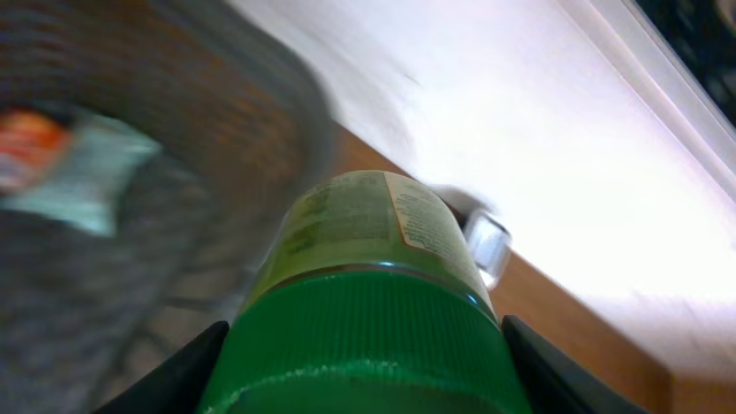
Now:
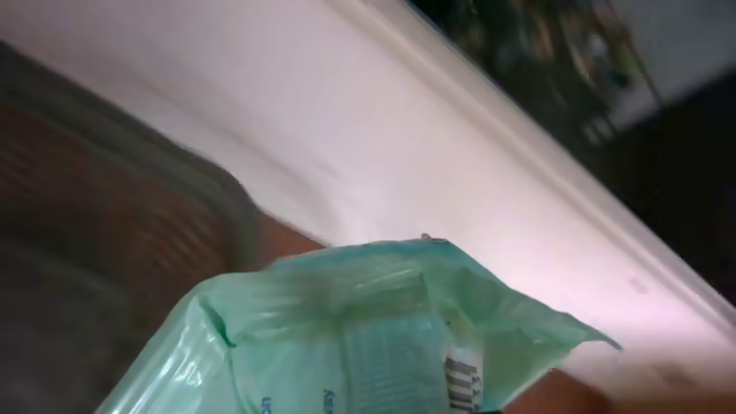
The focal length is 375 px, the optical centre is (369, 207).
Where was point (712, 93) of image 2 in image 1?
out of view
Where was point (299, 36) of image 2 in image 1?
out of view
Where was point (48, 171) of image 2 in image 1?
[136, 47]
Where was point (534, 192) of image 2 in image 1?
[628, 114]
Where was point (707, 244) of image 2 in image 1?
out of view
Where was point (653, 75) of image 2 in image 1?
out of view
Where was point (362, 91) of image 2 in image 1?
out of view
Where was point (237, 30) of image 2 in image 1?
out of view
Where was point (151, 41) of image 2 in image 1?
out of view
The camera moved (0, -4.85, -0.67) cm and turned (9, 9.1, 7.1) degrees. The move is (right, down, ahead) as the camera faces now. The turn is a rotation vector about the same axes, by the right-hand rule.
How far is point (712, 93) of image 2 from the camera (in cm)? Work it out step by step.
Same point in image 1: out of view, so can't triangulate
Depth by eye ≈ 129.6 cm
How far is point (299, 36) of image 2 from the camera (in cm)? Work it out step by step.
Same point in image 1: out of view, so can't triangulate
Depth by eye ≈ 37.5 cm
